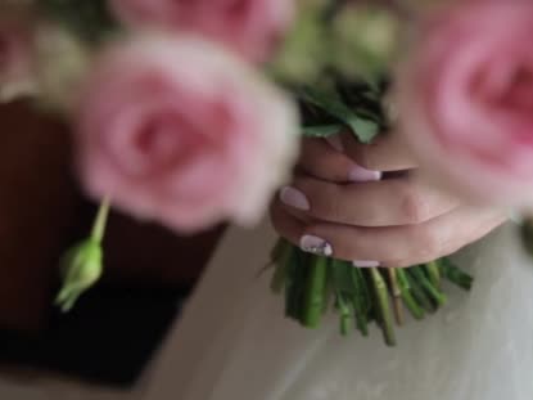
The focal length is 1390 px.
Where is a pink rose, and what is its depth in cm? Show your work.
Location: (183, 133)
Edge pixels: (80, 104), (290, 163)
Apparent size = √((290 - 80)² + (163 - 104)²) = 218 px
Real size ≈ 5.2 cm
Distance = focal length · real size / apparent size = 1390 · 5.2 / 218 = 33.2 cm
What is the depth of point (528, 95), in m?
0.329
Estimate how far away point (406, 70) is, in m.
0.328
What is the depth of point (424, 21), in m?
0.331
